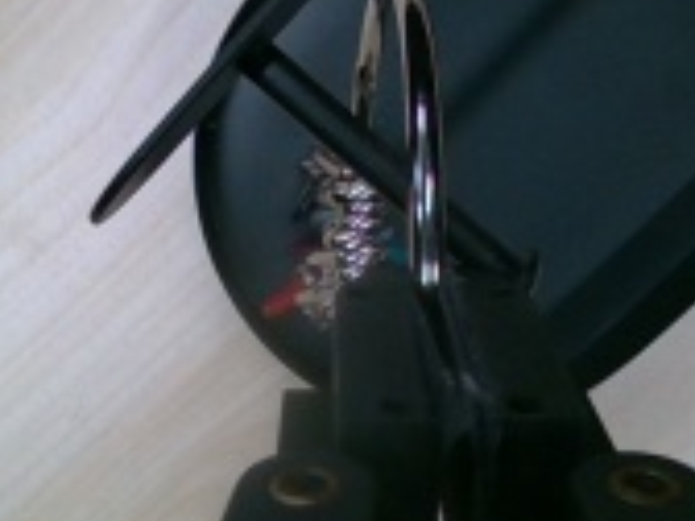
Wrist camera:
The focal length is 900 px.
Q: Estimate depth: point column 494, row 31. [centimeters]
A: 27.6cm
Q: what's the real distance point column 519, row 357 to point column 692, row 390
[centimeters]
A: 22.7cm
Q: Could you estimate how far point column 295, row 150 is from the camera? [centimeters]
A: 27.8cm
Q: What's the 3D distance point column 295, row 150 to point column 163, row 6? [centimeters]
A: 5.9cm
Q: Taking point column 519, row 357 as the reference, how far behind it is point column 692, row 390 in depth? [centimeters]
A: 20.4cm
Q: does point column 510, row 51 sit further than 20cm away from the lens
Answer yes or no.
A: Yes
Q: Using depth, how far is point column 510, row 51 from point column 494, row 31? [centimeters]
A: 0.8cm
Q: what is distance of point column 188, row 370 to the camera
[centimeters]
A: 28.5cm
